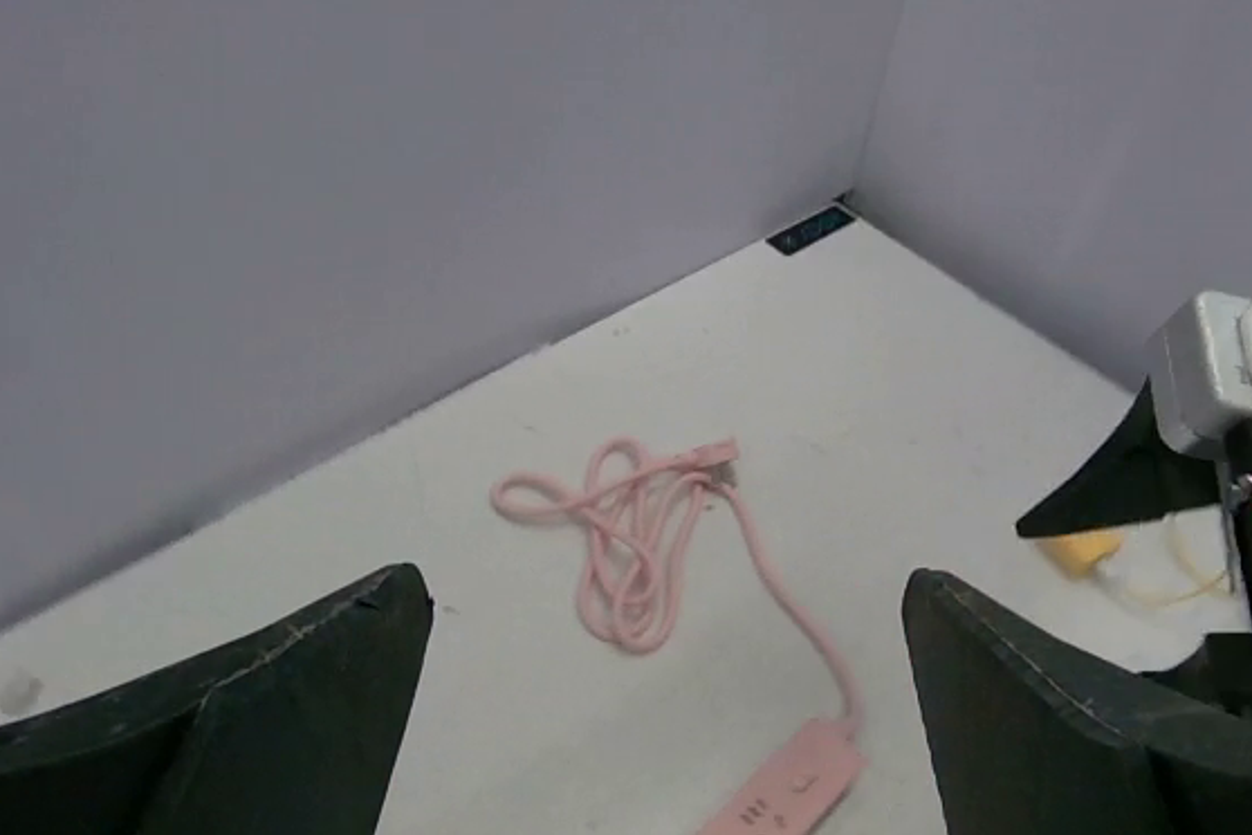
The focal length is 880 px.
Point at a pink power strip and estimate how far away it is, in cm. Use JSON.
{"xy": [768, 818], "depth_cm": 50.7}
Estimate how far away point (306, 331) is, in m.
0.600
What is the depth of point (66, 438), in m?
0.527
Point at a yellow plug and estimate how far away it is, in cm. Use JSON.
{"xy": [1073, 553], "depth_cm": 65.9}
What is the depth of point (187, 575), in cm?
60.8
